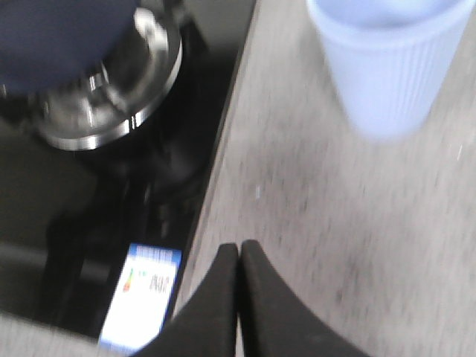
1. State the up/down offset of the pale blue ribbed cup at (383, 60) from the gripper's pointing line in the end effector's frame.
up: 5.8cm
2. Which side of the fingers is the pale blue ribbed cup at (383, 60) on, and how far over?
right: 7.1cm
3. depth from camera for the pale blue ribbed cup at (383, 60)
18.1cm
